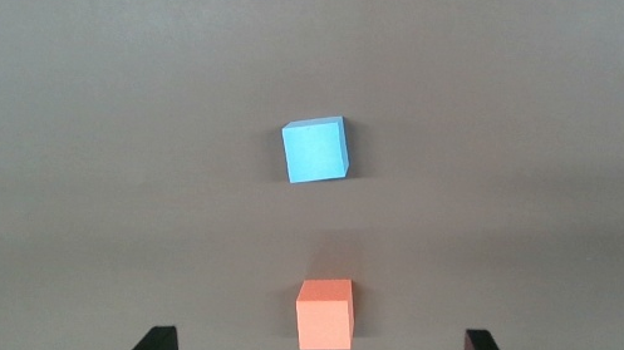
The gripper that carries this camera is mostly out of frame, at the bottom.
Operator: Which way to the orange block from the tool tip, left or right?
Robot: left
Operator: With 17 centimetres more along my pointing direction, would I still be short of the orange block? Yes or no?
Robot: yes
